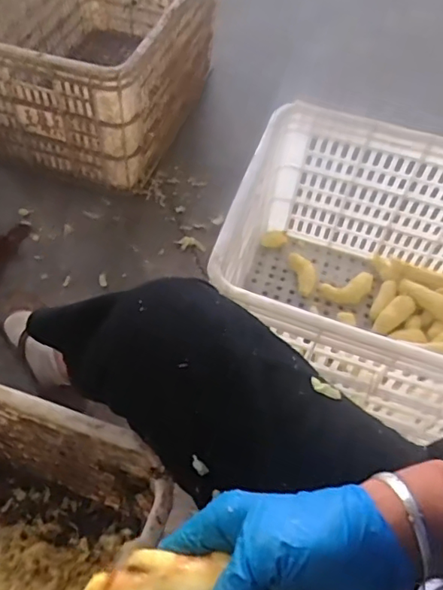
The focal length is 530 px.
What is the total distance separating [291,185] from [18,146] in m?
0.53

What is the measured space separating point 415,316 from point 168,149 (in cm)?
55.4

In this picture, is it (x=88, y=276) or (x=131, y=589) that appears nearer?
(x=131, y=589)

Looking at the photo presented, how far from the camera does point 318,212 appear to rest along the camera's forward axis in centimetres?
90.5

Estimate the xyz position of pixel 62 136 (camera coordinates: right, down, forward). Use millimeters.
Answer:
(-284, -284, 921)

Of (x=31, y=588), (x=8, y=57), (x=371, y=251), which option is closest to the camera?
(x=31, y=588)

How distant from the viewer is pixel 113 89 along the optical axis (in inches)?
31.38

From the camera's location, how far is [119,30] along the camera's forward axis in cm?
126.4

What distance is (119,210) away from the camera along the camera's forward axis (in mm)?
979

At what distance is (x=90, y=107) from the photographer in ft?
2.77

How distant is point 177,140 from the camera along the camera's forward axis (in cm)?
105.3

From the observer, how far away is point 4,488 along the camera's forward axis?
708 millimetres

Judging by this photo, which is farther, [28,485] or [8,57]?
[8,57]

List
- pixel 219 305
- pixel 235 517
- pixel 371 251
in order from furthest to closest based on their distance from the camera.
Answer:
pixel 371 251 > pixel 219 305 > pixel 235 517

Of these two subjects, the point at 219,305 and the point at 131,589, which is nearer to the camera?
the point at 131,589

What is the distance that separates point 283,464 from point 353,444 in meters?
0.05

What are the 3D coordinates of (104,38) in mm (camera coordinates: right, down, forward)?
(-292, -643, 1269)

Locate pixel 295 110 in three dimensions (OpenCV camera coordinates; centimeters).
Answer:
(10.6, -26.5, 74.5)

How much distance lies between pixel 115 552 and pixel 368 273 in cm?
56.7

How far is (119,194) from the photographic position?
98.6 cm

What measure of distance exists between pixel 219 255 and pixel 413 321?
16.41 inches

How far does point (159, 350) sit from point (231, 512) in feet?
0.45

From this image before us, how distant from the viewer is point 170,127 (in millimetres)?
1035
